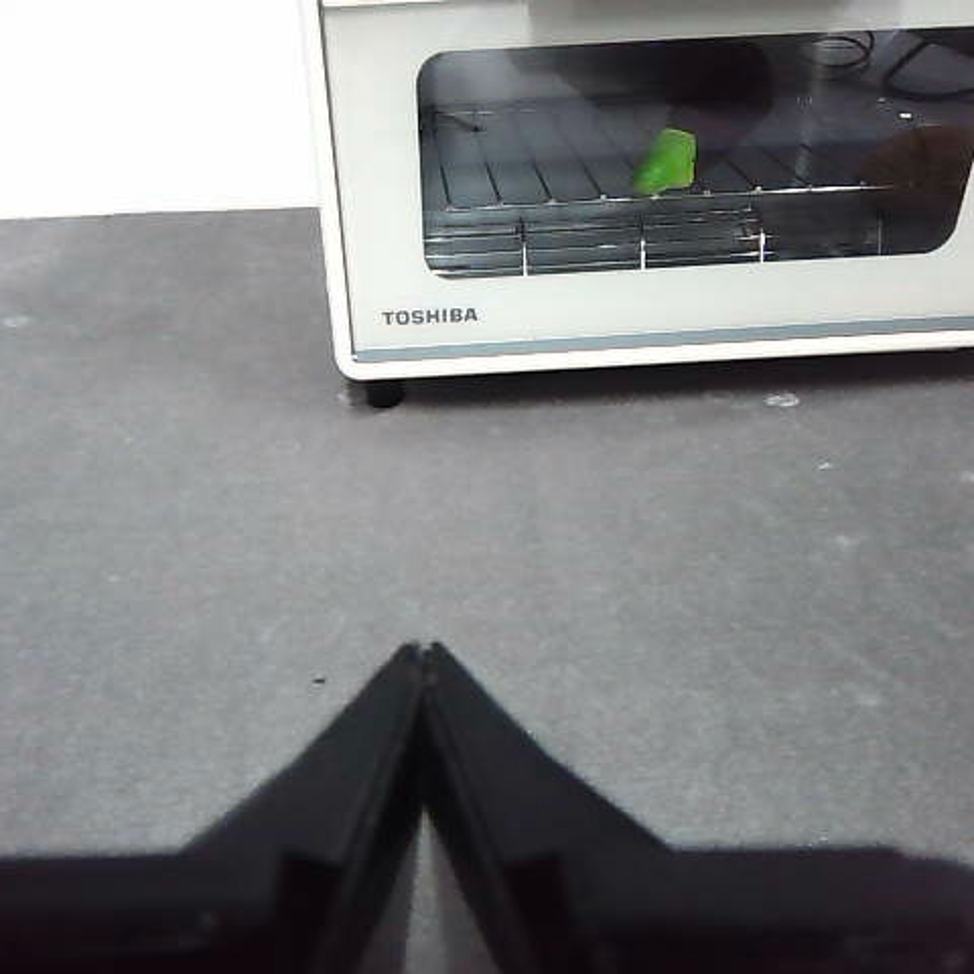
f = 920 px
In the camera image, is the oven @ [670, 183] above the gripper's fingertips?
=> Yes.
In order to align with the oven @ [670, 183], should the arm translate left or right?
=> right
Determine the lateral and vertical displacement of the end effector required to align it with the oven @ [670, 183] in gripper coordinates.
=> Move the gripper 101mm right and 56mm up.
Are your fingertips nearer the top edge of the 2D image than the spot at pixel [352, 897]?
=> Yes.
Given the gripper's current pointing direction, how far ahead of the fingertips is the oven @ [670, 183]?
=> Estimated 292mm.
